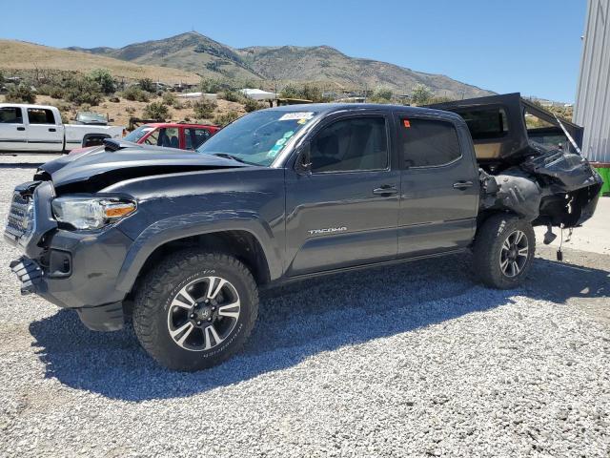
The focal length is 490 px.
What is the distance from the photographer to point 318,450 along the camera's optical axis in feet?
8.34

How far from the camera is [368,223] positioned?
4.08m

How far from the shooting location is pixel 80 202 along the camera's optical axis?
300 cm

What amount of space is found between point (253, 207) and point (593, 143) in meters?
13.1

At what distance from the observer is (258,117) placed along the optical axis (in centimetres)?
454

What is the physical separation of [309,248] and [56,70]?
225 feet

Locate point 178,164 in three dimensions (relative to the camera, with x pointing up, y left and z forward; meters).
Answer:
(0.43, 0.85, 3.30)

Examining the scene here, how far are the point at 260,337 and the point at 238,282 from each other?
2.39ft

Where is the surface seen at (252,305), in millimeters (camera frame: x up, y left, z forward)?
(-547, 377, 3496)

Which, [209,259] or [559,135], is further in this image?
[559,135]

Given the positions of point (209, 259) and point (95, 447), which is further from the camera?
point (209, 259)

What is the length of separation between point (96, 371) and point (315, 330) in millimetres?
1686

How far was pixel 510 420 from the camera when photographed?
2854 mm

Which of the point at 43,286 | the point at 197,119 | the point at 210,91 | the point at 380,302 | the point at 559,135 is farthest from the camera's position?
the point at 210,91

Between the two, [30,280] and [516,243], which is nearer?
[30,280]

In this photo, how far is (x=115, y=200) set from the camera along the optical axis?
9.87 ft

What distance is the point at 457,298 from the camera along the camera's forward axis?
16.3 ft

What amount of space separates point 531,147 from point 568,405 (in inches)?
137

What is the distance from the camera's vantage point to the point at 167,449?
252cm

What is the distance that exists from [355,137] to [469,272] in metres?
2.70

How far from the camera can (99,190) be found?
3109 mm

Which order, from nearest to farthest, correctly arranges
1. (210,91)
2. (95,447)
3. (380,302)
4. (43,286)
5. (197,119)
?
1. (95,447)
2. (43,286)
3. (380,302)
4. (197,119)
5. (210,91)

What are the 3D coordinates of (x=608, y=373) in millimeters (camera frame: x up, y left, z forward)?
(-1022, -2149, 3473)
